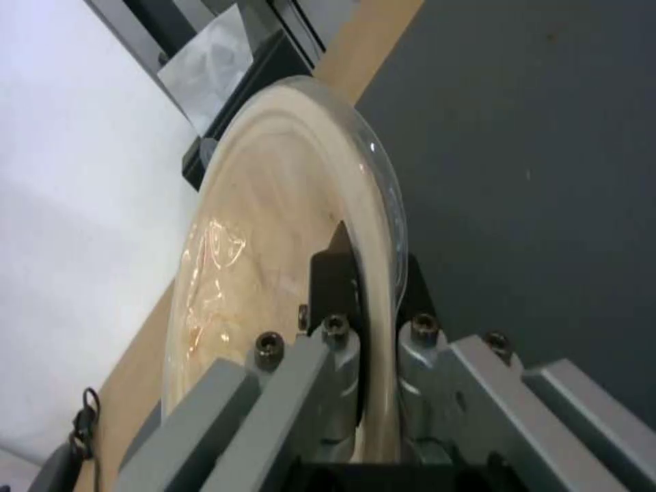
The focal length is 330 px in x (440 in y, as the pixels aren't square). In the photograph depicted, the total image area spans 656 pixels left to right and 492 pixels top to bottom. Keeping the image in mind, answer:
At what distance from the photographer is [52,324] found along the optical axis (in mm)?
558

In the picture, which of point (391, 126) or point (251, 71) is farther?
point (251, 71)

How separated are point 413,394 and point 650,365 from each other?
85mm

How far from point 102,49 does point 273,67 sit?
290 mm

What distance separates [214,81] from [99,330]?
40.2 cm

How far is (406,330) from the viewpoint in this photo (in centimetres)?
10.3

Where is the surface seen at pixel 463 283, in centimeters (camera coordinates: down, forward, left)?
(1.5, 17.4, -7.1)

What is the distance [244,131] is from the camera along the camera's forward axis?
0.176 meters

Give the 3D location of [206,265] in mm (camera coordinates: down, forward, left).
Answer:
(9, 201, 74)

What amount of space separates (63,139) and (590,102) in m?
0.653

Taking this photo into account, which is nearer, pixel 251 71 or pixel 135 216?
pixel 251 71

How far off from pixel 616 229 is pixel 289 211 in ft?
0.475

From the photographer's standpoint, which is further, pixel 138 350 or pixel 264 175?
pixel 138 350

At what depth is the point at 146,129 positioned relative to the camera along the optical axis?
0.550 m

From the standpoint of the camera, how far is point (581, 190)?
155 mm

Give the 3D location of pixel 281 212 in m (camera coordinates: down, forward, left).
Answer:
(-0.013, 0.174, 0.025)

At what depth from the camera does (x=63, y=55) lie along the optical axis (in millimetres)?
491

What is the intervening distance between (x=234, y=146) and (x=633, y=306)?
0.610 feet

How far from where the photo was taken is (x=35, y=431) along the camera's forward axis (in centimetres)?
58.3

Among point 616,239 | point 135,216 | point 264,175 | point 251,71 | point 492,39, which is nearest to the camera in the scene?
point 616,239

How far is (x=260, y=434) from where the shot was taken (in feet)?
0.211

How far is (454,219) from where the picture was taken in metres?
0.200

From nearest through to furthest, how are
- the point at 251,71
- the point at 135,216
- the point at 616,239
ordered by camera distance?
the point at 616,239 < the point at 251,71 < the point at 135,216
